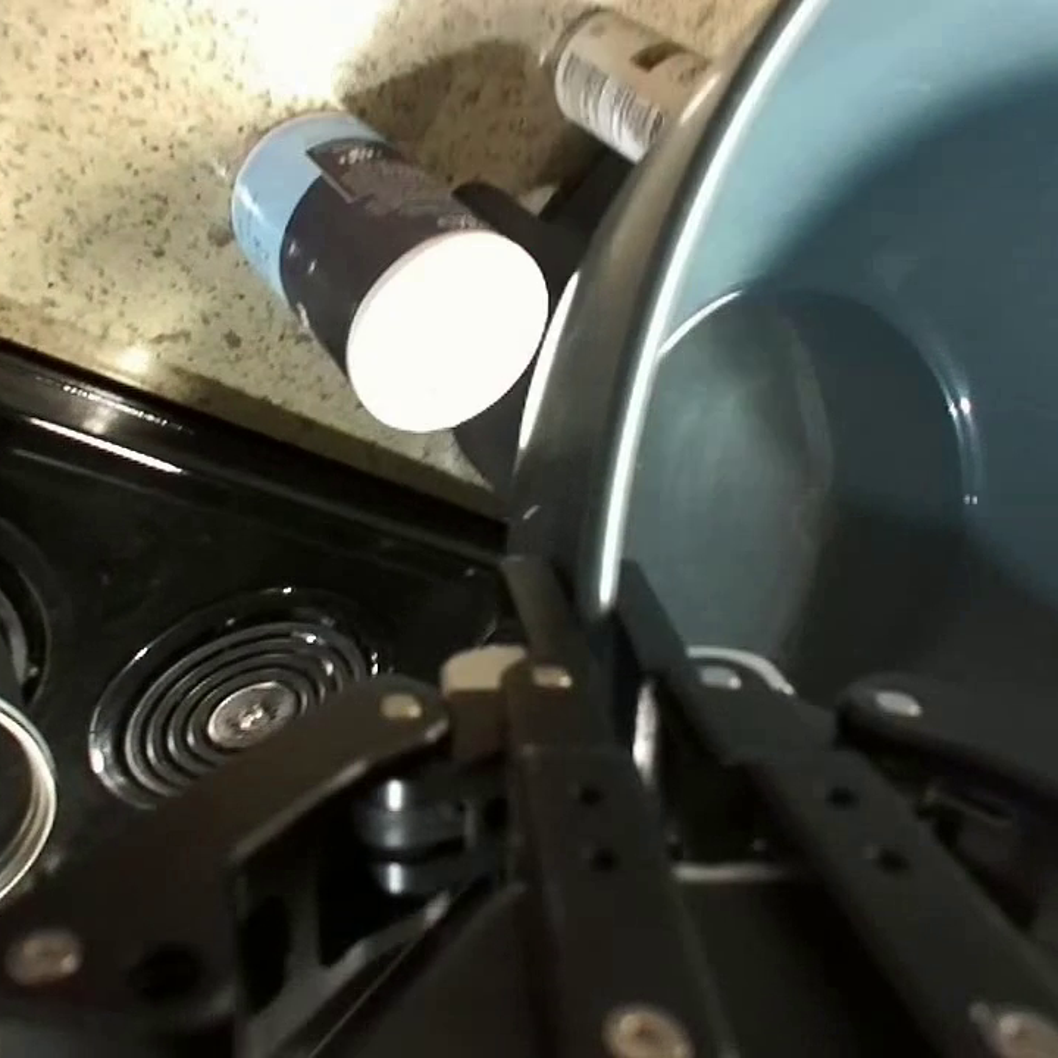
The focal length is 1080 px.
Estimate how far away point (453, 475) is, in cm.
66.9
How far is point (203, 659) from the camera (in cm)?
58.8
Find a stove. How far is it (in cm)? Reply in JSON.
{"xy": [128, 516], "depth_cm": 51.4}
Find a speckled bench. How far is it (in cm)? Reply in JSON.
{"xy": [55, 207], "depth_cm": 46.4}
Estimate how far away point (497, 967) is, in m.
0.09
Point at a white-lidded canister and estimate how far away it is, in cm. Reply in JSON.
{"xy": [385, 265], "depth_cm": 39.7}
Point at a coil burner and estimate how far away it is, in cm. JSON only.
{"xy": [238, 706], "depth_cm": 62.0}
